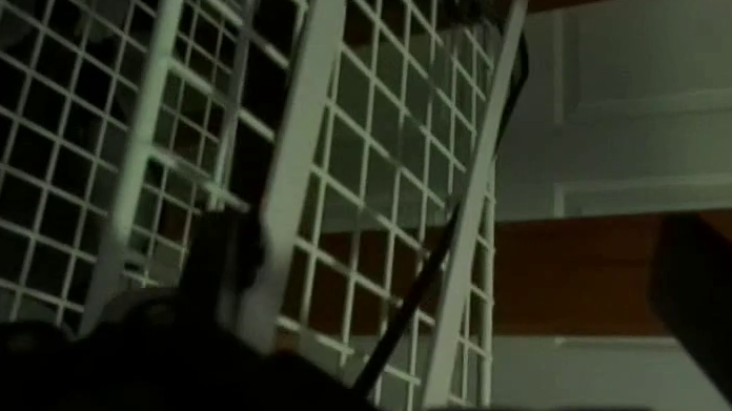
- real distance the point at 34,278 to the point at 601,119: 1.09 m
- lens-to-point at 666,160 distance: 1.34 m
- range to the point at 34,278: 0.55 m
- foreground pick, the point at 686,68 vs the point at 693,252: The point at 693,252
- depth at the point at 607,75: 1.43 m
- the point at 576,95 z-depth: 1.43 m
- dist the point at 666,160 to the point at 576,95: 0.19 m
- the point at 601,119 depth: 1.40 m
